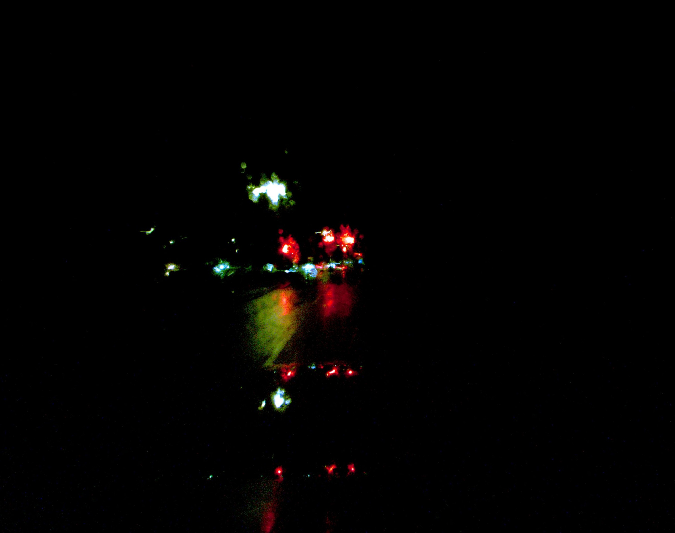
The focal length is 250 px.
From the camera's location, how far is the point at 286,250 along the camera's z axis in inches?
1366

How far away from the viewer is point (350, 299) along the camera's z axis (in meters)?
11.3

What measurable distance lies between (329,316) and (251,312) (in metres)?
2.66

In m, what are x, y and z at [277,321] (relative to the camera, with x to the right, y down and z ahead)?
(-1.73, 1.50, 6.80)

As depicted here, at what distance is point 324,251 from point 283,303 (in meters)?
46.7

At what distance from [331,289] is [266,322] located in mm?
9080

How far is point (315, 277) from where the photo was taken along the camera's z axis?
56.2m

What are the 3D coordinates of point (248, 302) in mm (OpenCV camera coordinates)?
(-3860, 1510, 10414)

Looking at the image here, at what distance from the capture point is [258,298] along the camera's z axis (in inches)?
449

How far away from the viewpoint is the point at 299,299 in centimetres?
1119

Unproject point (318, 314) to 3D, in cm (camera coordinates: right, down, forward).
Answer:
(-72, 149, 766)

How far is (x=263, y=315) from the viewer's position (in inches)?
299

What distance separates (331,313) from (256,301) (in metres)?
4.13

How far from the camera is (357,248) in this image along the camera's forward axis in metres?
46.7

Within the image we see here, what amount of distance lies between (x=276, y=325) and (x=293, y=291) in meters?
8.20

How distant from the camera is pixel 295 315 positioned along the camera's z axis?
7540 mm

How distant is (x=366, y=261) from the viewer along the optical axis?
46.5 metres
